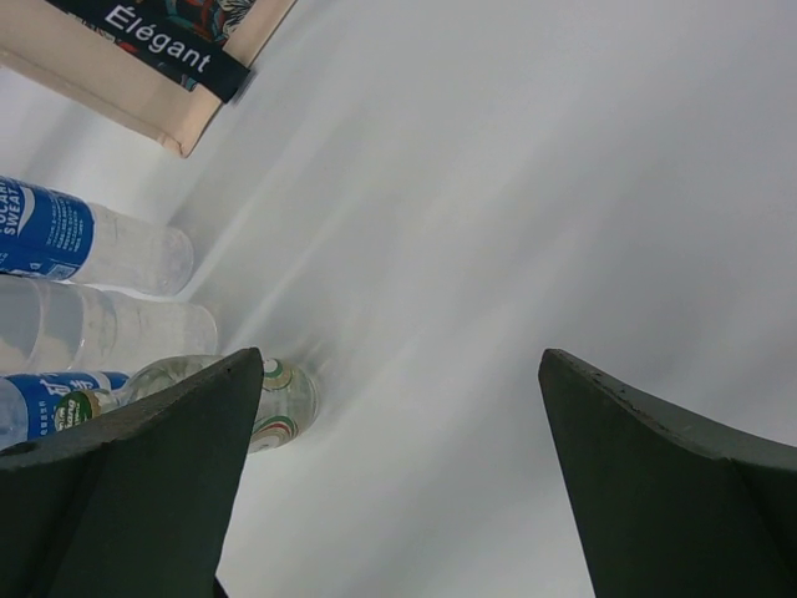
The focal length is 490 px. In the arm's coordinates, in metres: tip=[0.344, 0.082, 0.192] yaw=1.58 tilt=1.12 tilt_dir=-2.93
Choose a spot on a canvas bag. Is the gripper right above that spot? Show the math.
Canvas bag: pixel (47, 46)
Where the gripper would land: (509, 376)
Gap right in the picture ≈ -0.308 m
Gap up in the picture ≈ 0.244 m
Picture right, in the arm's axes = (cos(yaw), sin(yaw)) = (cos(1.58), sin(1.58)) = (-0.009, 1.000)
Picture up, in the arm's axes = (-sin(yaw), cos(yaw)) = (-1.000, -0.009)
Move = gap right × picture right + gap up × picture up = -0.308 × (-0.009, 1.000) + 0.244 × (-1.000, -0.009) = (-0.241, -0.310) m
New position = tip + move = (0.344, 0.082) + (-0.241, -0.310) = (0.103, -0.228) m
Length of the move = √((-0.241)² + (-0.310)²) = 0.393 m
Lined up (within 0.02 m)? 0.393 ≥ 0.02, so no
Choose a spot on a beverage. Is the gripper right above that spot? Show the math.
Beverage: pixel (56, 327)
Where the gripper would land: (509, 376)
Gap right in the picture ≈ -0.255 m
Gap up in the picture ≈ 0.030 m
Picture right, in the arm's axes = (cos(yaw), sin(yaw)) = (cos(1.58), sin(1.58)) = (-0.009, 1.000)
Picture up, in the arm's axes = (-sin(yaw), cos(yaw)) = (-1.000, -0.009)
Move = gap right × picture right + gap up × picture up = -0.255 × (-0.009, 1.000) + 0.030 × (-1.000, -0.009) = (-0.028, -0.255) m
New position = tip + move = (0.344, 0.082) + (-0.028, -0.255) = (0.316, -0.173) m
Length of the move = √((-0.028)² + (-0.255)²) = 0.257 m
Lined up (within 0.02 m)? 0.257 ≥ 0.02, so no
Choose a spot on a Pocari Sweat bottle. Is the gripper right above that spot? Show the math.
Pocari Sweat bottle: pixel (56, 237)
Where the gripper would land: (509, 376)
Gap right in the picture ≈ -0.286 m
Gap up in the picture ≈ 0.097 m
Picture right, in the arm's axes = (cos(yaw), sin(yaw)) = (cos(1.58), sin(1.58)) = (-0.009, 1.000)
Picture up, in the arm's axes = (-sin(yaw), cos(yaw)) = (-1.000, -0.009)
Move = gap right × picture right + gap up × picture up = -0.286 × (-0.009, 1.000) + 0.097 × (-1.000, -0.009) = (-0.094, -0.287) m
New position = tip + move = (0.344, 0.082) + (-0.094, -0.287) = (0.250, -0.205) m
Length of the move = √((-0.094)² + (-0.287)²) = 0.302 m
Lined up (within 0.02 m)? 0.302 ≥ 0.02, so no
